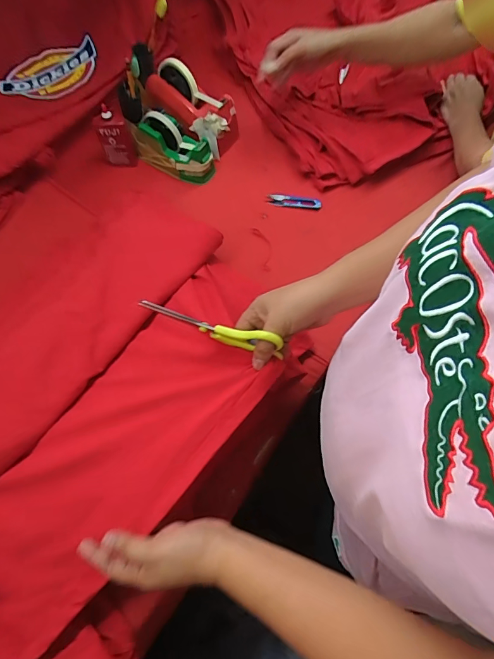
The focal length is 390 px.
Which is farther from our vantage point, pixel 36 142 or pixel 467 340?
pixel 36 142

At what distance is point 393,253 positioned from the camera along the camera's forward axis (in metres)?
0.453

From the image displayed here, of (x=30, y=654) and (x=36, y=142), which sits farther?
(x=36, y=142)

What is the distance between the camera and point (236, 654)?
75.9 centimetres

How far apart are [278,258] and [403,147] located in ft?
1.107

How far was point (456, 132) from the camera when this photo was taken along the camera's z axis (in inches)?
30.17

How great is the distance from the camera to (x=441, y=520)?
0.686 ft

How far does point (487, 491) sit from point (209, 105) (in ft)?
2.492

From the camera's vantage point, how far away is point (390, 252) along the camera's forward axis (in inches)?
17.85

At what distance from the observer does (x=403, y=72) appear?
2.680 ft

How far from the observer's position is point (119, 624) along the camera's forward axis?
0.469 metres

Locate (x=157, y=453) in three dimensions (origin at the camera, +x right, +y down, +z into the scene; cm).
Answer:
(-10.7, 14.8, 45.6)

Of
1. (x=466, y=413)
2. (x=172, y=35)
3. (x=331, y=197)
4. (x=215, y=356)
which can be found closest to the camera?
(x=466, y=413)

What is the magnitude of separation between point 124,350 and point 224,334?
16.2 cm

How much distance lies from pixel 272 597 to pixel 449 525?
8.23 inches

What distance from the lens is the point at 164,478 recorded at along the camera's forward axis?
17.64 inches

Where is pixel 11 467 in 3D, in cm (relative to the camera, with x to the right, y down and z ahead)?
(-28.6, 16.8, 46.2)

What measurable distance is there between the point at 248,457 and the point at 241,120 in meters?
0.654

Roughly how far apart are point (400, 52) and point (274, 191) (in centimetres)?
32.3

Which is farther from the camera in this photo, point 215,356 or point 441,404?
point 215,356

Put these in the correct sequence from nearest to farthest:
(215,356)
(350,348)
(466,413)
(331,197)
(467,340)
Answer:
1. (466,413)
2. (467,340)
3. (350,348)
4. (215,356)
5. (331,197)

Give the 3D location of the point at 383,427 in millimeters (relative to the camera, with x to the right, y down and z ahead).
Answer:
(102, 73, 289)

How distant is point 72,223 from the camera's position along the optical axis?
712mm
